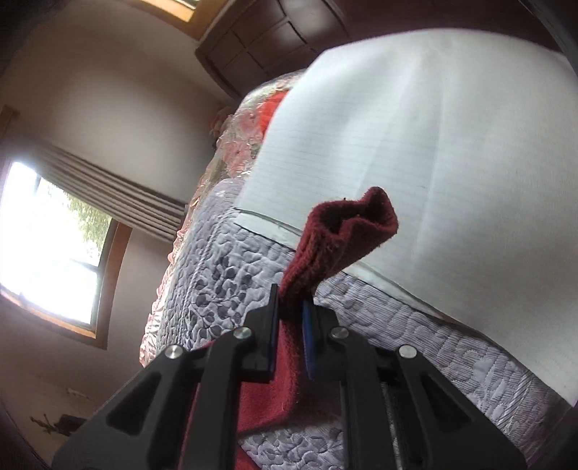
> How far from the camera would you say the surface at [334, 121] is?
26.3cm
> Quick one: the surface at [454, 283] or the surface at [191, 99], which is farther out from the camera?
The surface at [191, 99]
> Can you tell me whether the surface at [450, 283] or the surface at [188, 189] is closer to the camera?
The surface at [450, 283]
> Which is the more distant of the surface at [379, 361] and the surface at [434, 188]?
The surface at [434, 188]
